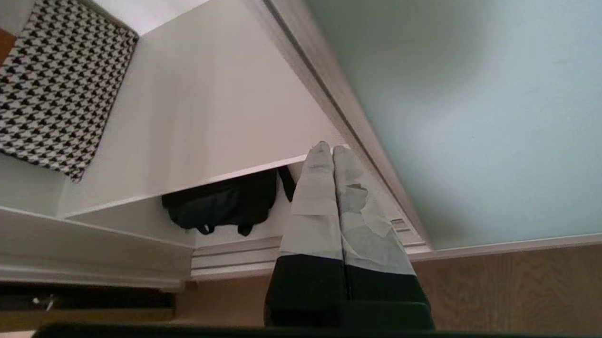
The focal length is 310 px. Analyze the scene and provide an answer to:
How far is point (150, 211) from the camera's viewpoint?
0.940 meters

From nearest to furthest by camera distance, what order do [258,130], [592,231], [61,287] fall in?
[258,130] → [592,231] → [61,287]

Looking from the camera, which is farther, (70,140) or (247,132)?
(70,140)

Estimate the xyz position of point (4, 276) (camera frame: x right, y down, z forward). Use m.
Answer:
(-0.658, 0.240, 0.667)

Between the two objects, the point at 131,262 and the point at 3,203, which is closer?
the point at 3,203

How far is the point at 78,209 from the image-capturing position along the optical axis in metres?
0.674

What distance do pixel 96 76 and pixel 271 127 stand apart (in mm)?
500

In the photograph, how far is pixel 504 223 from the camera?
0.558m

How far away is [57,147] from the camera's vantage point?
655 millimetres

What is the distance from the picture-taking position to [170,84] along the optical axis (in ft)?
2.290

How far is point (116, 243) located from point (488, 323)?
101.2cm

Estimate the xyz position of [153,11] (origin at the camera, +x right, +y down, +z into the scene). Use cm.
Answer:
(-37.6, -40.2, 77.1)

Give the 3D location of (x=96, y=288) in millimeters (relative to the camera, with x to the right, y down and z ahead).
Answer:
(-629, 367, 922)

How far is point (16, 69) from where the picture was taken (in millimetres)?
592

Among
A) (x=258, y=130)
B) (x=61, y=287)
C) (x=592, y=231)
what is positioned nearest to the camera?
(x=258, y=130)

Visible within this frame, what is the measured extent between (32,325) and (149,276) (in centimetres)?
28.1

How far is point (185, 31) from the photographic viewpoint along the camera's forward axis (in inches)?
30.08

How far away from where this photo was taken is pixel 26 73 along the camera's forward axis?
0.607 m

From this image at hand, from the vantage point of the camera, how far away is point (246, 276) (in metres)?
1.040

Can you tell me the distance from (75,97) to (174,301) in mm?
796

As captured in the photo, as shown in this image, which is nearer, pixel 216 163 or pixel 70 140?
pixel 216 163

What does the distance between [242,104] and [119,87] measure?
41.6 cm

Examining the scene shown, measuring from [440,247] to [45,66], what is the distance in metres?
0.984
